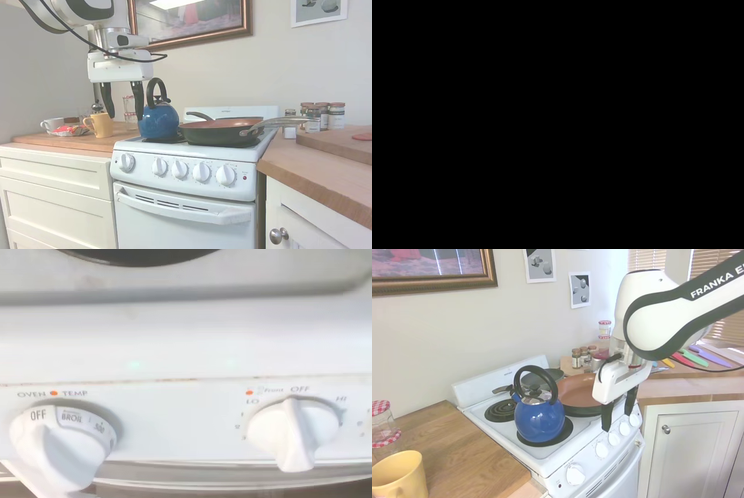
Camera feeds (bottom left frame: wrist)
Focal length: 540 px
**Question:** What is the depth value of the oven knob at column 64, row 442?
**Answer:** approximately 29.3 centimetres

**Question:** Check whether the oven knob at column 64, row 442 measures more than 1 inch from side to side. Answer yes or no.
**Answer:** yes

